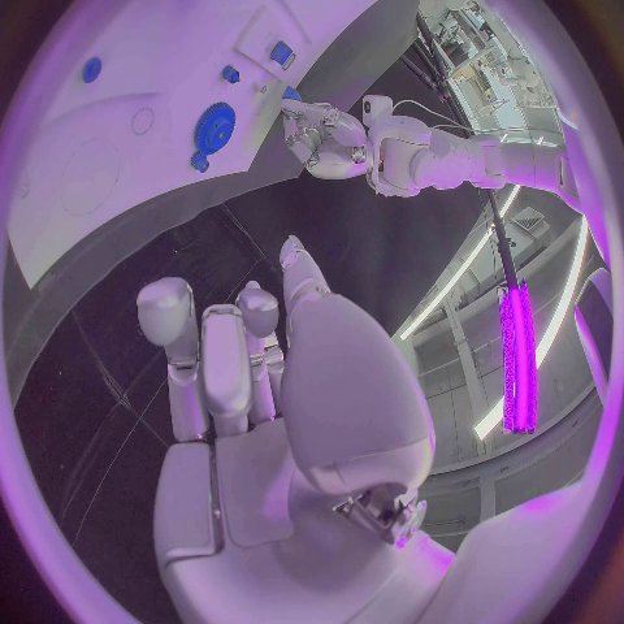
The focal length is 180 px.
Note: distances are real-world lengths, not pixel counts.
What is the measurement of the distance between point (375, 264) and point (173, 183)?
1.137 metres

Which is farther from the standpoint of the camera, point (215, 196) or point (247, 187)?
point (247, 187)

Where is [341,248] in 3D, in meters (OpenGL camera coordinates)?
(0.227, 0.322, -1.080)

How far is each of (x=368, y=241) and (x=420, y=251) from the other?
39.2cm

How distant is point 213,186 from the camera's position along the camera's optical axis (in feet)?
0.895

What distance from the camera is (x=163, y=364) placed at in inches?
20.95

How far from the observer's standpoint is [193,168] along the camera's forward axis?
19.1 cm

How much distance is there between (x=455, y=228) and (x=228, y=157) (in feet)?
4.589

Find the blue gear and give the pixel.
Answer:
[215, 125]

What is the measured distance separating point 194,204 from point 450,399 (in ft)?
10.679

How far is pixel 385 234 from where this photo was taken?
1.006m

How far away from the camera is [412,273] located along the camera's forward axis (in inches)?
43.35

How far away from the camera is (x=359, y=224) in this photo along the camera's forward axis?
995 mm

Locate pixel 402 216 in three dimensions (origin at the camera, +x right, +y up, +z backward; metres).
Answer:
(0.607, 0.480, -0.941)

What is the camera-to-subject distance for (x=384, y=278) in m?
1.143

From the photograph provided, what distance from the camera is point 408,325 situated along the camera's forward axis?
2.226 m

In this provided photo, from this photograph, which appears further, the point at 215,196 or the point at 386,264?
the point at 386,264

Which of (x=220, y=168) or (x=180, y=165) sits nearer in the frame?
(x=180, y=165)
